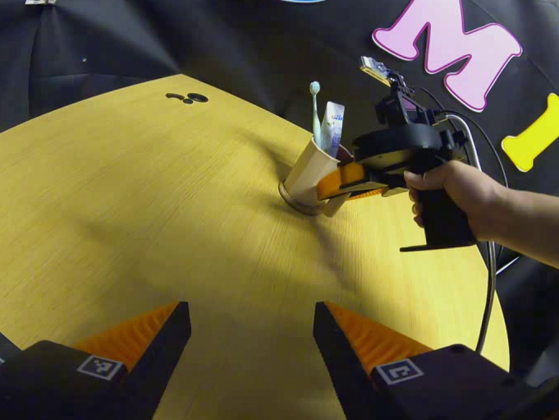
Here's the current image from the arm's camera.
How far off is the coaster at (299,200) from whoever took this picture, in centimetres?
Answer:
40.4 centimetres
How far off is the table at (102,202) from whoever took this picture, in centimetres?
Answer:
24.4 centimetres
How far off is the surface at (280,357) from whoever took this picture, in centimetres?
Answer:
21.9 centimetres
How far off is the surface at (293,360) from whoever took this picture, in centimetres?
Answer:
22.1 centimetres
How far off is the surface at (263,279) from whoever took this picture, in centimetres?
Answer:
28.5 centimetres
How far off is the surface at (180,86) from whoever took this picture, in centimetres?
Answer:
55.8 centimetres
